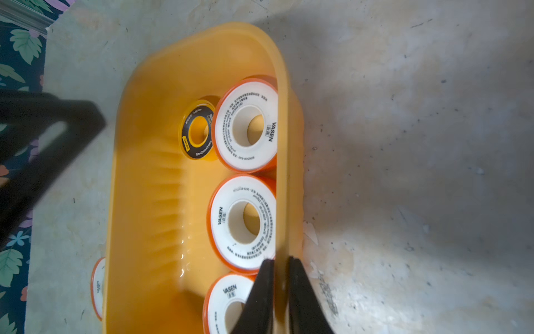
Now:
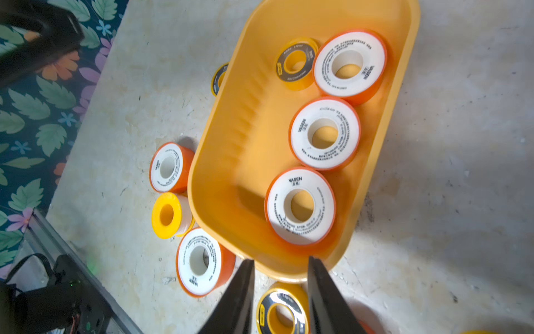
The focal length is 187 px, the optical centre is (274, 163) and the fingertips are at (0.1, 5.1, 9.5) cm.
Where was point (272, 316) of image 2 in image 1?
out of view
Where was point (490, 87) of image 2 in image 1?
[421, 107]
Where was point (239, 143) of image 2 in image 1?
[169, 244]
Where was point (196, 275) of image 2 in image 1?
out of view
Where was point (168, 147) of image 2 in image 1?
[103, 262]
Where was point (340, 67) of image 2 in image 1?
[247, 125]
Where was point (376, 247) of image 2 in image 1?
out of view
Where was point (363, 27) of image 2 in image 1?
[253, 73]
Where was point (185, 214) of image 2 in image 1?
out of view
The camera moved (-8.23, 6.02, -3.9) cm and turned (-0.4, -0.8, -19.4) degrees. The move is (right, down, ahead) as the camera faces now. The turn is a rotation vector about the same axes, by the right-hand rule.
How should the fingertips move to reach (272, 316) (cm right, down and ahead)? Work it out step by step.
In image 1: out of view, so can't triangulate
Depth ≈ 18.9 cm
Right of the camera ≈ -0.2 cm
Down from the camera ≈ 14.5 cm
From the fingertips = (right, down, depth) - fingertips = (-0.2, 14.5, 18.9) - (0.1, 5.1, 9.5) = (-0.3, 9.4, 9.4) cm
Would the fingertips close on that exact spot? no
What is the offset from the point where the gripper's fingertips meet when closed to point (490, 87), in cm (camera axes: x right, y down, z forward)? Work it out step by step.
In image 1: (421, 107)
Lens distortion: small
Corrected for the turn = (421, 107) rotated by (0.4, 0.8, 19.4) degrees = (436, 158)
Parallax in y = 158 - 87 = 71 px
Pixels from centre = 158 - 163 = -5 px
Depth = (focal length × move down - pixels from centre × move ahead) / parallax = (187 × 6.02 - (-5) × (-3.9)) / 71 = (1125.74 - 19.5) / 71 = 1106.24 / 71 = 15.6 cm
Right of the camera ≈ 18.1 cm
Down from the camera ≈ -5.9 cm
From the fingertips = (right, down, depth) - fingertips = (18.1, -5.9, 15.6) - (0.1, 5.1, 9.5) = (18.0, -11.0, 6.1) cm
Would the fingertips close on that exact spot? no
